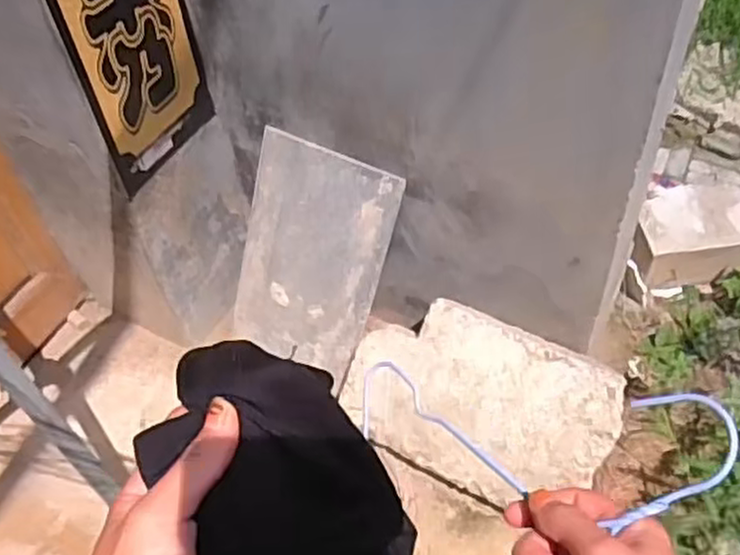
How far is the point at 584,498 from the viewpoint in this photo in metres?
0.393

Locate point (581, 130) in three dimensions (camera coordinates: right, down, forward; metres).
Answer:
(0.284, -0.197, 0.982)

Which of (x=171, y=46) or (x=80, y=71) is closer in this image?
(x=80, y=71)

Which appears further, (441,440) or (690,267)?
(690,267)

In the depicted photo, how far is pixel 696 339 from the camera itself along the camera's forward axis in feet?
5.157

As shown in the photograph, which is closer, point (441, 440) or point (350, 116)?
point (350, 116)

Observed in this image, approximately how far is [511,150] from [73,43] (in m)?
0.631

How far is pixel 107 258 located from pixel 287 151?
0.407m

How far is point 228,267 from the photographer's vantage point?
150.9cm

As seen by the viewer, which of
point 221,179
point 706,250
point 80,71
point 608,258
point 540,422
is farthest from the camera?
point 706,250

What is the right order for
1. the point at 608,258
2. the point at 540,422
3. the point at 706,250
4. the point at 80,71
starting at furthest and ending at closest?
1. the point at 706,250
2. the point at 540,422
3. the point at 608,258
4. the point at 80,71

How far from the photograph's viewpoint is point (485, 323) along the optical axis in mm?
1292

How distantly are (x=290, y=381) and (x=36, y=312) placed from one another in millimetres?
1301

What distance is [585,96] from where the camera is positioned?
3.093 ft

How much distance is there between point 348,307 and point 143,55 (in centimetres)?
55.2

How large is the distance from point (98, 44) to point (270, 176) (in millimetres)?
377

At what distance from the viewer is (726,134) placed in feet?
6.538

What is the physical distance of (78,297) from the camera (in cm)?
154.3

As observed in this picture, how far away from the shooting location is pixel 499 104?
1.033 meters

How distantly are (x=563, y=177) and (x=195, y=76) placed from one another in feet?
2.080

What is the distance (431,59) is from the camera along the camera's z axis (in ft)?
3.417

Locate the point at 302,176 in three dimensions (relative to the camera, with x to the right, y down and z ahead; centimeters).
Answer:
(-11.9, -17.8, 129.2)

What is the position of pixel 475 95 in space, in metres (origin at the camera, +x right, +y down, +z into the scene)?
(0.150, -0.260, 1.045)
